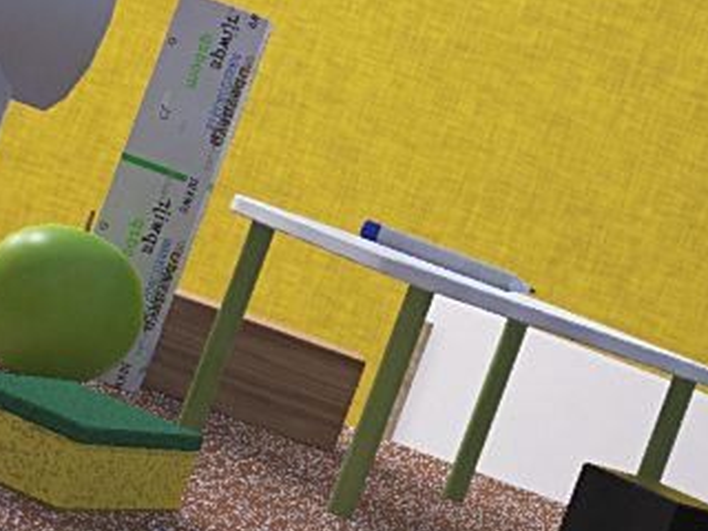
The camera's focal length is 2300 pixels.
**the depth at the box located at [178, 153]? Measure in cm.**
About 111.5 centimetres

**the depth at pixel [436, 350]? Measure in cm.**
About 230.0 centimetres

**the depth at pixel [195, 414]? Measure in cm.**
About 105.8 centimetres

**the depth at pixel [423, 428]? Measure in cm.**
About 229.8 centimetres

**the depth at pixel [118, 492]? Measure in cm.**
About 77.5 centimetres

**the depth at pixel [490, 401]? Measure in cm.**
About 116.0 centimetres

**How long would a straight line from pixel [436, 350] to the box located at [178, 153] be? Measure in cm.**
About 120.5 centimetres

